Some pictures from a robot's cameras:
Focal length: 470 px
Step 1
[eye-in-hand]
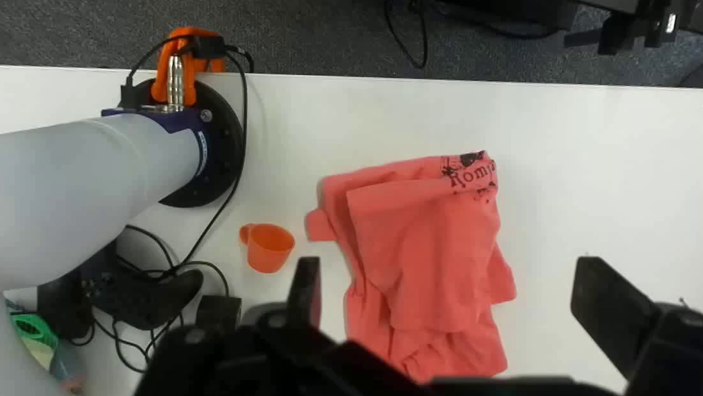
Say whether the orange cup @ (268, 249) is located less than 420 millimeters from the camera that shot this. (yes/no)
no
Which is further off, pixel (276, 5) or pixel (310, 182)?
pixel (276, 5)
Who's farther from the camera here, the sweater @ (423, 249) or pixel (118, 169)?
sweater @ (423, 249)
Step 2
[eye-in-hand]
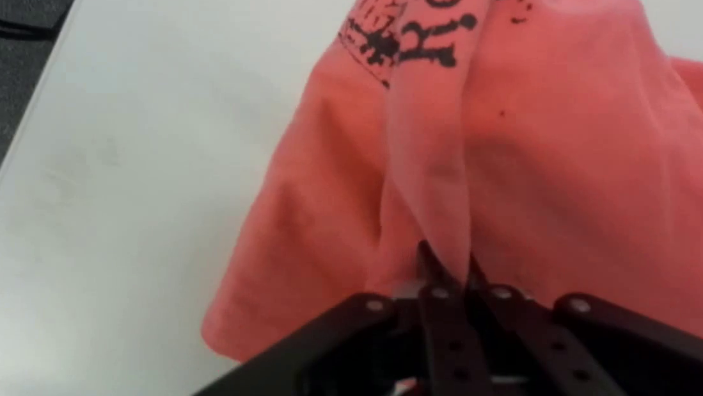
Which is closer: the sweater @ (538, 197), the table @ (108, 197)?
sweater
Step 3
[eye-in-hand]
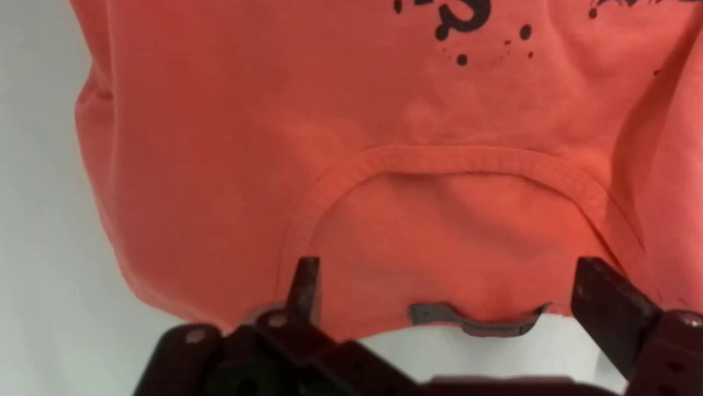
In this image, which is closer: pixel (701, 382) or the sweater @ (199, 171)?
pixel (701, 382)
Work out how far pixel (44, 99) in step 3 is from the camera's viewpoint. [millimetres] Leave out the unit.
217
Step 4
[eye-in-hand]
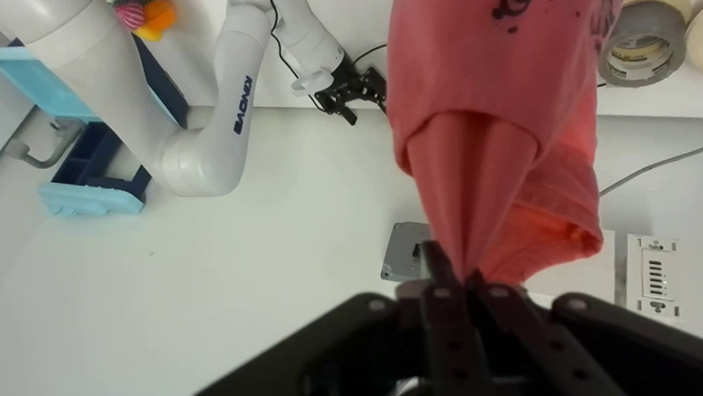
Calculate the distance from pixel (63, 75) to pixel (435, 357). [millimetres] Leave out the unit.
549
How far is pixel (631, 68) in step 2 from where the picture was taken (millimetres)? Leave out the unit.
159
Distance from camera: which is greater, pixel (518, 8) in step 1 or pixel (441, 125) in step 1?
pixel (518, 8) in step 1
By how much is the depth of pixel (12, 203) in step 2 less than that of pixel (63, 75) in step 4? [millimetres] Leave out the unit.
293
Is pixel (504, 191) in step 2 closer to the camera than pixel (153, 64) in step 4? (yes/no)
yes
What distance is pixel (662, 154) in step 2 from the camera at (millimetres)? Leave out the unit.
162
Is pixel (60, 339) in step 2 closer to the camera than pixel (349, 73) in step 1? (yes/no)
yes
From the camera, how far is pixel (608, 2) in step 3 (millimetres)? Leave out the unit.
168
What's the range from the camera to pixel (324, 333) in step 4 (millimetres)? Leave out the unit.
108
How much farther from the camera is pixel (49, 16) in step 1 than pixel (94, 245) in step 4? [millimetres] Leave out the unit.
269
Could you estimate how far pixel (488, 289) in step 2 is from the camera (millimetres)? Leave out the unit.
129
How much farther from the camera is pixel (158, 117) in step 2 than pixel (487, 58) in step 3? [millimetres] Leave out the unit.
38
